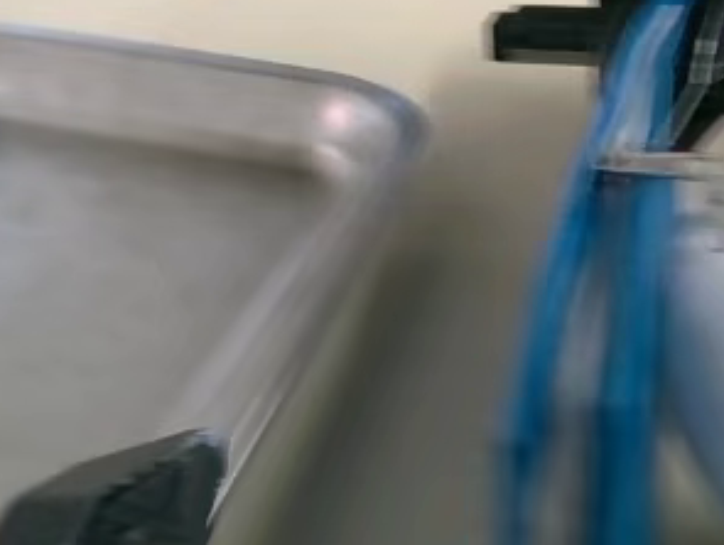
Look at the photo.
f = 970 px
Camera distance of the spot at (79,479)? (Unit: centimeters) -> 8.0 centimeters
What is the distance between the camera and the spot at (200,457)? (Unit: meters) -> 0.095 meters
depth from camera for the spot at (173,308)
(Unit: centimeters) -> 25.3 centimeters
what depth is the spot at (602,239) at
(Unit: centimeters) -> 14.8 centimeters
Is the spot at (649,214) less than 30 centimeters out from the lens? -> yes
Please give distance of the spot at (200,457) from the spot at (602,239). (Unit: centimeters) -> 7.9 centimeters
